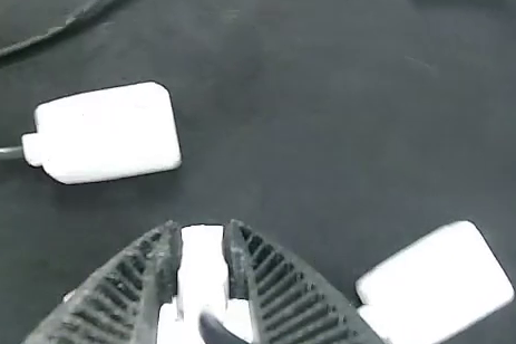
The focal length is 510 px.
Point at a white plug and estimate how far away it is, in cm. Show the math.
Position in the image: (114, 133)
Endpoints: (23, 148), (174, 123)
Span in pixels = √((174 − 23)² + (148 − 123)²) = 153 px
True span ≈ 5.8 cm
Depth = focal length × true span / span in pixels = 510 × 5.8 / 153 = 19.3 cm
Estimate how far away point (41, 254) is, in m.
0.197
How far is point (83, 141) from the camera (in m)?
0.187
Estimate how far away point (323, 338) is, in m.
0.091
